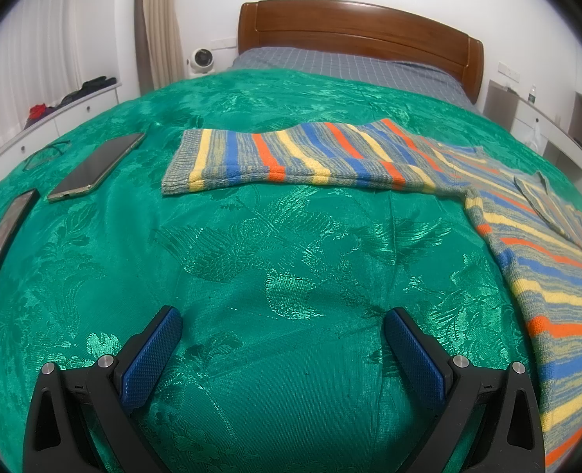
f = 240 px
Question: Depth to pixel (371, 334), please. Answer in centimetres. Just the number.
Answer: 8.3

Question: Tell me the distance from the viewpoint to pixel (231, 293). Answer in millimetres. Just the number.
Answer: 94

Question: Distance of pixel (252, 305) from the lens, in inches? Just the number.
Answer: 3.6

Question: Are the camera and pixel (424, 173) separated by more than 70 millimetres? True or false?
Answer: True.

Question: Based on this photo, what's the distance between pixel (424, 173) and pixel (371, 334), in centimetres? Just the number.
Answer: 14.0

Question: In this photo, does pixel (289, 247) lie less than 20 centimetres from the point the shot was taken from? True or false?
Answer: True.

